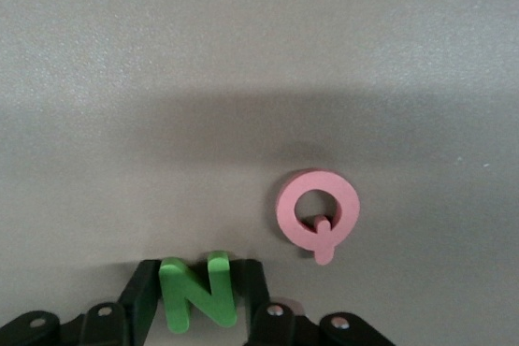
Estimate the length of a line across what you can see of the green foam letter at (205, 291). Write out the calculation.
True size: about 2.9 cm
Edges: (162, 297), (231, 288)
Size in the image = sqrt((231 - 162)^2 + (297 - 288)^2) = 70 px
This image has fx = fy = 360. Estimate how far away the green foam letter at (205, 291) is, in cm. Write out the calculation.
Depth = focal length * true size / size in the image = 360 * 2.9 / 70 = 14.9 cm
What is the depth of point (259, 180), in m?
0.151
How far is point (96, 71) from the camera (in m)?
0.143
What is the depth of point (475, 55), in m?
0.144
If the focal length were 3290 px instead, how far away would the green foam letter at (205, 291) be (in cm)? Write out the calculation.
Depth = focal length * true size / size in the image = 3290 * 2.9 / 70 = 136.3 cm
